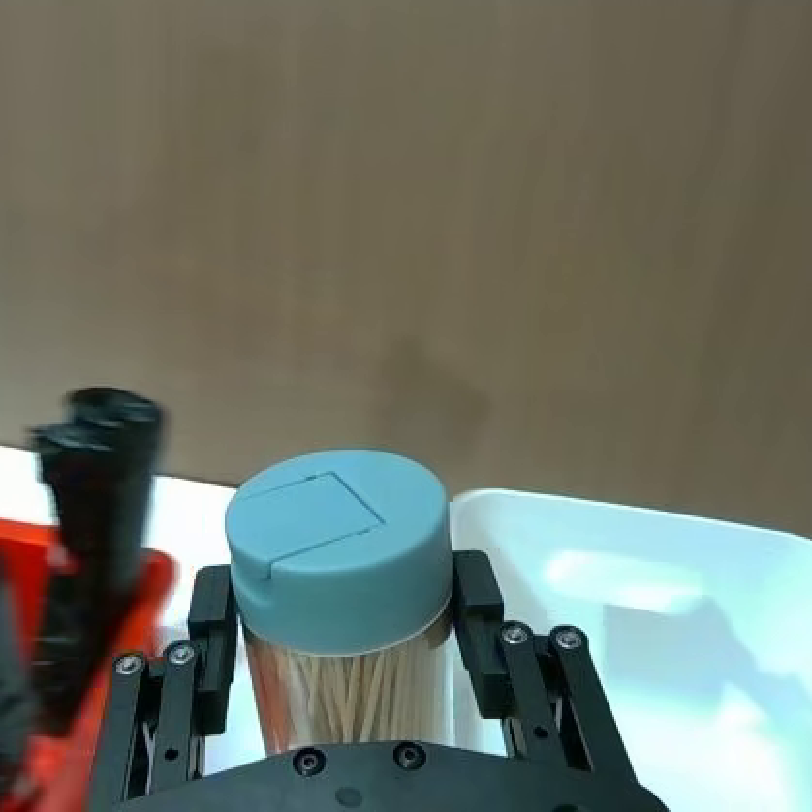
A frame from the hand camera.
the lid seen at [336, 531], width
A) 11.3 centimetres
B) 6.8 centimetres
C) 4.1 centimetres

C

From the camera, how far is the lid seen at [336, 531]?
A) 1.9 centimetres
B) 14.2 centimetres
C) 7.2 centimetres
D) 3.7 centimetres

B

